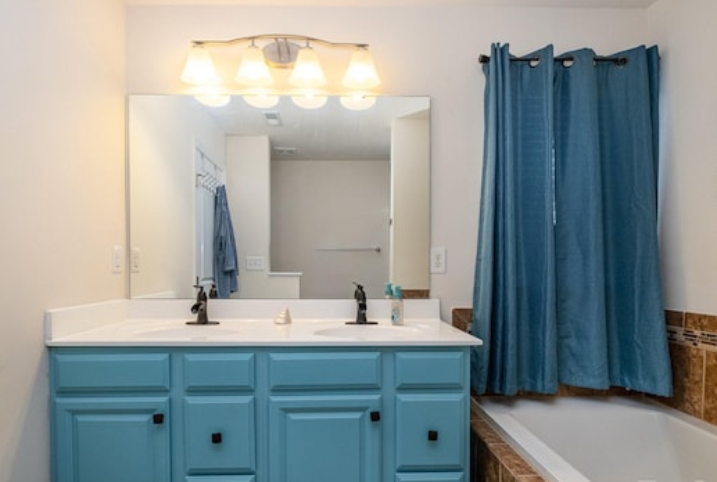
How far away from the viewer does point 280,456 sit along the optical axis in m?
1.43

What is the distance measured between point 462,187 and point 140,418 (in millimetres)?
1694

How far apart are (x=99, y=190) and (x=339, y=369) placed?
1.25m

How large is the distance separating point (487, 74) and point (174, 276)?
69.4 inches

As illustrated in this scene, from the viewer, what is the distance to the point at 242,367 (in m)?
1.43

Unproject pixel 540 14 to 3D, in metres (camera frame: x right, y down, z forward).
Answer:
(0.87, -1.08, 2.11)

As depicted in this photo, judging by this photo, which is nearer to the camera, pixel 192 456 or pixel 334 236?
pixel 192 456

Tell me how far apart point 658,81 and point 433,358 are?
5.41ft

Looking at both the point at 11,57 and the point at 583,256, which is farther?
the point at 583,256

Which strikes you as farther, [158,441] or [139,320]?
[139,320]

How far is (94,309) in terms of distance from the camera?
63.9 inches

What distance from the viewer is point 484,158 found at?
195 cm

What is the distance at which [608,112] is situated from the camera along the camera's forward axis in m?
1.97

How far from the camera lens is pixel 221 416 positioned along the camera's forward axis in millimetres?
1415

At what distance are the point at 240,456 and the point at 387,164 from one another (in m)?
1.42

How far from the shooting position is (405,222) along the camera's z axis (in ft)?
6.72

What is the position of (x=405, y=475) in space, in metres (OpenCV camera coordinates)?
(0.17, 0.85, 1.46)

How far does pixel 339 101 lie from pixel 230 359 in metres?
1.30

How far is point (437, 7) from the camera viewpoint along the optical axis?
2.08 meters

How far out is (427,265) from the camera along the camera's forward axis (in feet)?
6.68

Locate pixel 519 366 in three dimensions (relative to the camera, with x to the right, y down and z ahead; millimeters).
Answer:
(712, 562, 1851)
